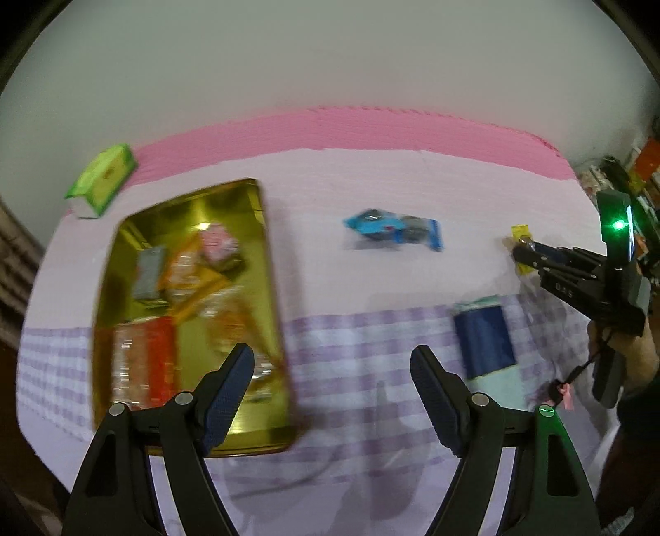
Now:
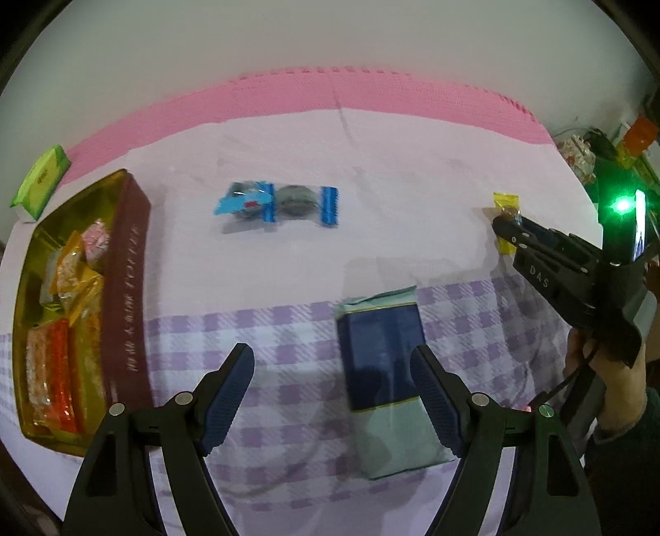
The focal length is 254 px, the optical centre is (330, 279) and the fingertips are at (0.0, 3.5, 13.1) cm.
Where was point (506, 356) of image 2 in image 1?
[536, 351]
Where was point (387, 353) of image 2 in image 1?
[490, 340]
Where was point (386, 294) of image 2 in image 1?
[484, 299]
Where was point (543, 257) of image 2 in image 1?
[561, 273]
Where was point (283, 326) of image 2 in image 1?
[418, 322]
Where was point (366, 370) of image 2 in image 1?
[479, 351]
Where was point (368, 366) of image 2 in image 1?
[480, 350]
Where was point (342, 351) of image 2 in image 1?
[460, 339]
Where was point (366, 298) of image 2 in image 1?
[474, 301]
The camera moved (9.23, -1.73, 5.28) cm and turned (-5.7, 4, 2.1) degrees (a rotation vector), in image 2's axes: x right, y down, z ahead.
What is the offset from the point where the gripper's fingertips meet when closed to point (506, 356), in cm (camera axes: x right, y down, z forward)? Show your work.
Same point in image 1: (536, 351)
Lens distortion: too large to triangulate
Depth ≈ 15.7 cm
Right of the camera ≈ 13.7 cm
Down from the camera ≈ 6.0 cm
Offset = (right, down, depth) - fingertips = (13.7, 6.0, 15.7) - (0.0, 3.5, 13.1) = (13.7, 2.5, 2.6) cm
If I closed now, would that point be between the fingertips? no
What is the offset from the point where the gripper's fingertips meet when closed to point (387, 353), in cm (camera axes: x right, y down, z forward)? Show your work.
Same point in image 1: (490, 340)
Lens distortion: too large to triangulate
Depth ≈ 14.3 cm
Right of the camera ≈ 3.4 cm
Down from the camera ≈ 4.4 cm
Offset = (right, down, depth) - fingertips = (3.4, 4.4, 14.3) - (0.0, 3.5, 13.1) = (3.4, 0.9, 1.2) cm
If I closed now, would that point be between the fingertips? maybe
